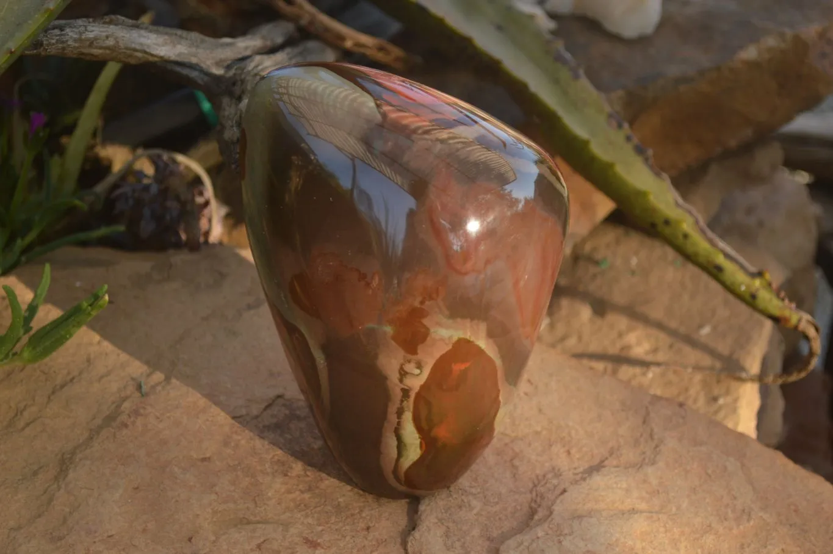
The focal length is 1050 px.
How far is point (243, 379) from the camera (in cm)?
33.9
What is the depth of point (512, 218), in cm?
26.1
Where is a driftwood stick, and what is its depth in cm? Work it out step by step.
Pixel: (186, 59)
Endpoints: (38, 36), (333, 59)
Span in the image = √((333 − 38)² + (59 − 36)²) = 296 px
Real span ≈ 10.5 cm
Depth = focal length × real span ÷ span in the image = 1050 × 10.5 ÷ 296 = 37.2 cm
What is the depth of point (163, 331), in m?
0.36
